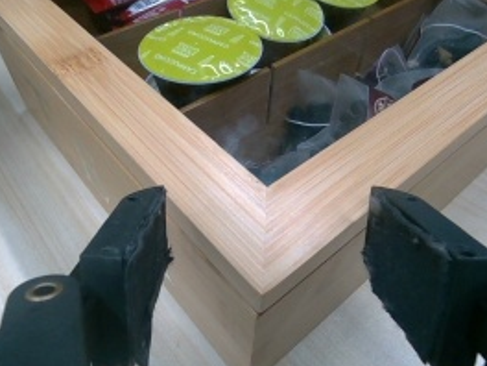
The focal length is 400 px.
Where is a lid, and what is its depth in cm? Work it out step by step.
Pixel: (198, 50)
Endpoints: (139, 50), (261, 50)
Size in the image = 261 - 139 = 122 px
Actual size ≈ 5.2 cm
Depth = focal length · actual size / size in the image = 400 · 5.2 / 122 = 17.0 cm
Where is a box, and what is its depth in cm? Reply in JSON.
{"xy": [266, 239], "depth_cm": 10.4}
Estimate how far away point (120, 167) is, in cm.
13.5
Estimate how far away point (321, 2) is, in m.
0.223
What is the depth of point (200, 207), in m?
0.110
